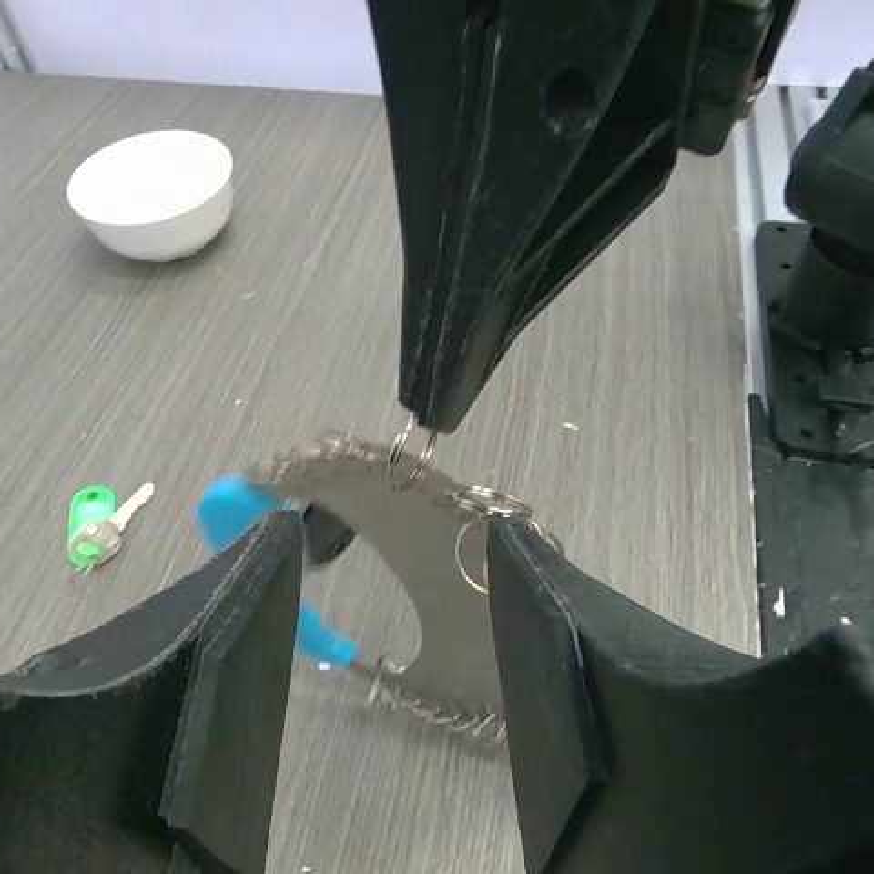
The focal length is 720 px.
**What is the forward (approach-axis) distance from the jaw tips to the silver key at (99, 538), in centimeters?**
~11.5cm

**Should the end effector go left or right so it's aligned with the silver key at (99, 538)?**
left

